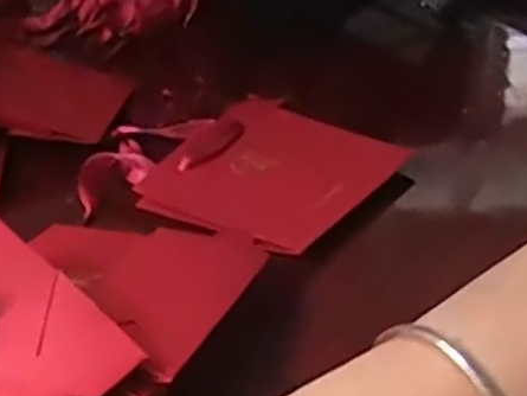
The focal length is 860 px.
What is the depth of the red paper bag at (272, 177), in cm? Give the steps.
Opposite edges: (135, 190), (407, 149)
Actual size ≈ 18.4 cm
Apparent size = sqrt((407 - 135)^2 + (190 - 149)^2) = 275 px
Depth = focal length * actual size / apparent size = 860 * 18.4 / 275 = 57.5 cm
